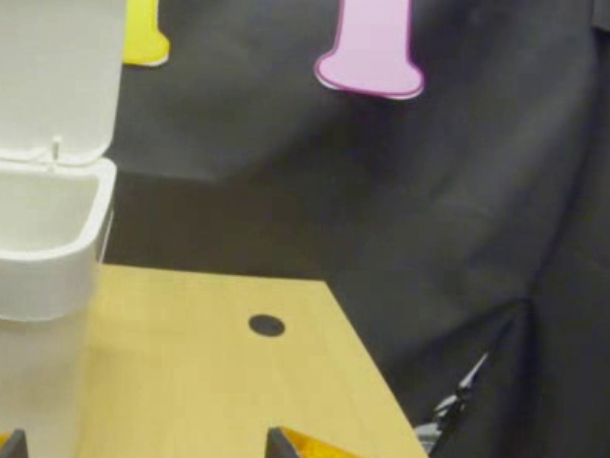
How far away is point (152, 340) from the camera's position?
22.44 inches

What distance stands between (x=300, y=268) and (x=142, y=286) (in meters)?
0.260

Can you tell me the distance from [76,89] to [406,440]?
50.8 centimetres

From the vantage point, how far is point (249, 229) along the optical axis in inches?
29.95

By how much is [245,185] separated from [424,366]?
1.892 ft

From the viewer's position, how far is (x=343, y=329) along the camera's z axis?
70.6cm

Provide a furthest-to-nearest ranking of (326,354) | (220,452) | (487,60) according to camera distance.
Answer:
(487,60) → (326,354) → (220,452)

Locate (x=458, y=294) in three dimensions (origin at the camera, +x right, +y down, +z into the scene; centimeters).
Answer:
(29.6, 12.9, 91.4)

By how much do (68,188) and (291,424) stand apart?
0.347 metres

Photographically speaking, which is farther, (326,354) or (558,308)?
(558,308)

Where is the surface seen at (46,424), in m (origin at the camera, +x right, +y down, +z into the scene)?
(-0.162, 0.148, 0.277)

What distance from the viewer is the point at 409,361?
97.0cm

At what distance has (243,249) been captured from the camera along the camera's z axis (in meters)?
0.774

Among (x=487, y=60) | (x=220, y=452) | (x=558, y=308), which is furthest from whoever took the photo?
(x=558, y=308)

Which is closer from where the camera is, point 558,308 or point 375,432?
point 375,432

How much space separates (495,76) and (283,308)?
0.530 meters

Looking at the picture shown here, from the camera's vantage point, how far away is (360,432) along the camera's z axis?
0.506 metres

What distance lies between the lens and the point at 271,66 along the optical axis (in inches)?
26.10

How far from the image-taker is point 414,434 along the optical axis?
51.8 centimetres

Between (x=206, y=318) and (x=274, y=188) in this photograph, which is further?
(x=274, y=188)

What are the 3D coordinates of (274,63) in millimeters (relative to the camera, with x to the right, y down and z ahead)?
(-29, -256, 661)

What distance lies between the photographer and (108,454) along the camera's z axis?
0.388 metres

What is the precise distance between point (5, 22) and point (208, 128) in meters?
0.384
